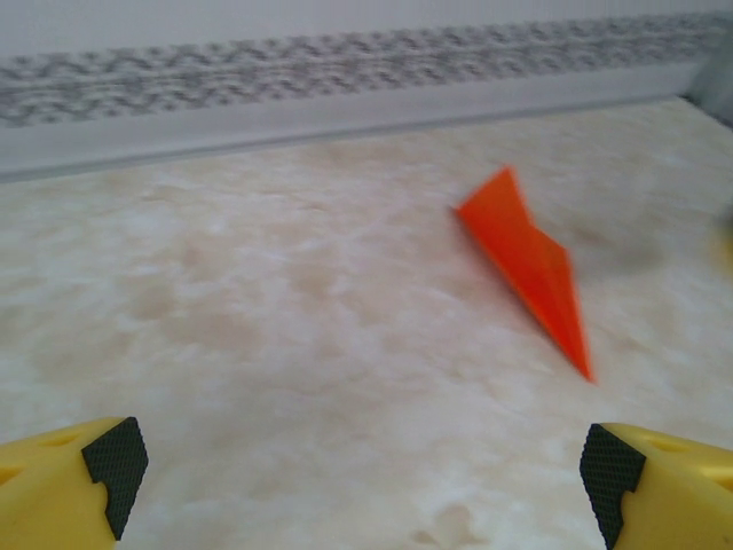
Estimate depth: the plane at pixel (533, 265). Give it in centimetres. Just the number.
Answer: 38.3
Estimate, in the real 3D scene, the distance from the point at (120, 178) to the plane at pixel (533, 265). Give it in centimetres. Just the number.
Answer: 42.2
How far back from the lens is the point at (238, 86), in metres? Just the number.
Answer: 0.503
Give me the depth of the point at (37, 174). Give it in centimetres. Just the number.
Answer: 47.2
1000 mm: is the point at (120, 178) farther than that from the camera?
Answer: No.
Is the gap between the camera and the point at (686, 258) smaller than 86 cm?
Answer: Yes.
